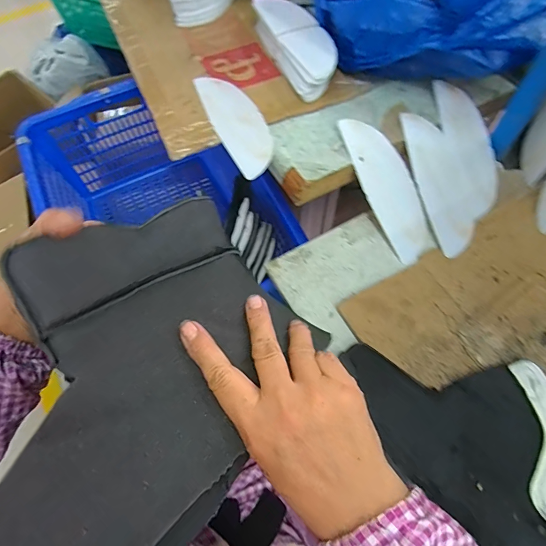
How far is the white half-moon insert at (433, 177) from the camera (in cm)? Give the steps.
Opposite edges: (416, 114), (456, 256)
Real size ≈ 20.6 cm
Apparent size = √((456 − 416)² + (256 − 114)²) = 148 px
Focal length ≈ 380 px
Distance = focal length × real size ÷ apparent size = 380 × 20.6 ÷ 148 = 52.9 cm
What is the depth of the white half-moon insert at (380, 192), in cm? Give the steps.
Opposite edges: (346, 118), (413, 263)
Real size ≈ 22.0 cm
Apparent size = √((413 − 346)² + (263 − 118)²) = 160 px
Distance = focal length × real size ÷ apparent size = 380 × 22.0 ÷ 160 = 52.2 cm
